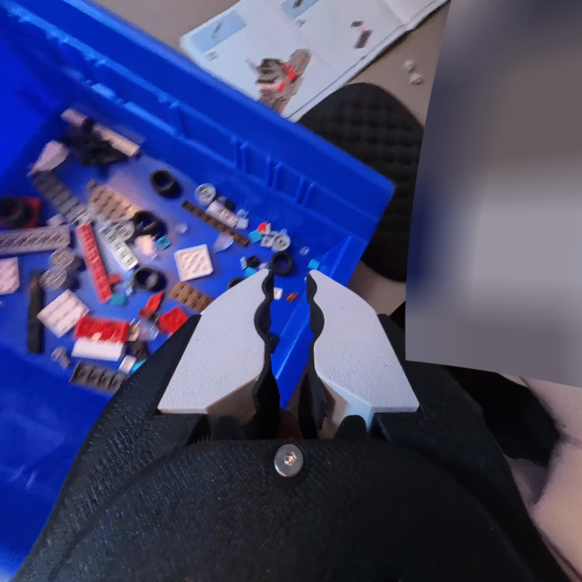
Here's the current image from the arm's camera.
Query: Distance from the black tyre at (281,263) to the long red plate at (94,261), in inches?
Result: 5.8 inches
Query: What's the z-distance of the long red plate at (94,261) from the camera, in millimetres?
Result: 192 millimetres
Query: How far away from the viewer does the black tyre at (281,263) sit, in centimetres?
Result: 21.4 centimetres
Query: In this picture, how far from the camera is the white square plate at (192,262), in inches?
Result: 8.0 inches
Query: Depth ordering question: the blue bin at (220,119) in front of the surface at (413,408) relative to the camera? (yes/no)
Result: no
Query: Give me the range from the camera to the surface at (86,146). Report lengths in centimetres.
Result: 19.7 centimetres
